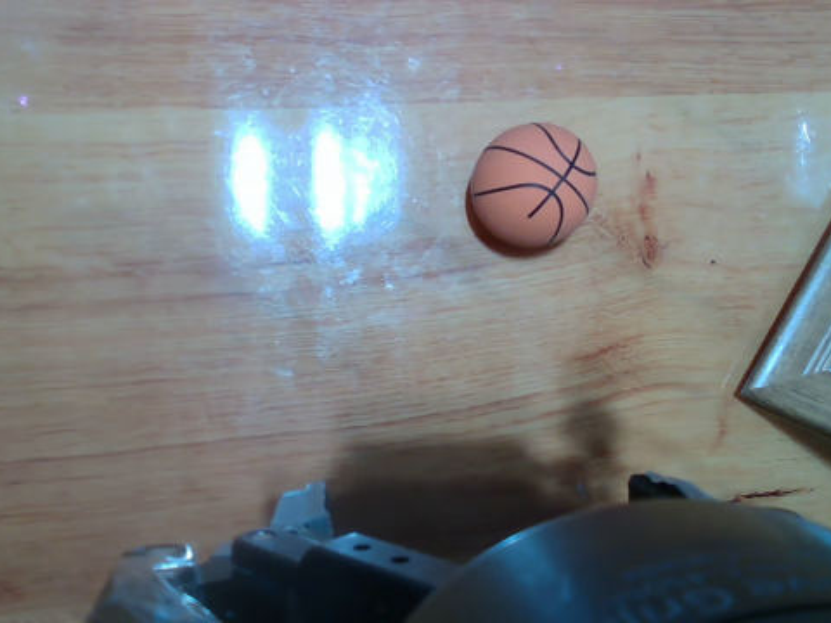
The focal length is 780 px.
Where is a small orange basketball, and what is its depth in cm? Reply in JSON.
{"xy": [535, 187], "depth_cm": 36.6}
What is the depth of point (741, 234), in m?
0.423
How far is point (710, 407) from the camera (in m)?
0.426
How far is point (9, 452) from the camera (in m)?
0.429
